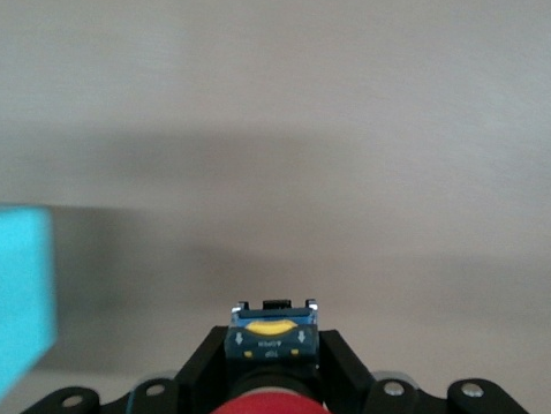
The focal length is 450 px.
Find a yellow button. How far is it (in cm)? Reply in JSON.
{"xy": [259, 326], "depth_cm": 13.0}
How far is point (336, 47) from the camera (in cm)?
26.2
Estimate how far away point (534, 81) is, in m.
0.26
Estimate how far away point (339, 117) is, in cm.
26.7
